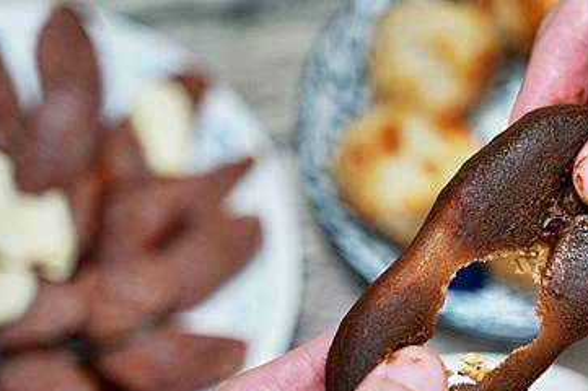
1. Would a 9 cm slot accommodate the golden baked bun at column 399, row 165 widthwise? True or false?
True
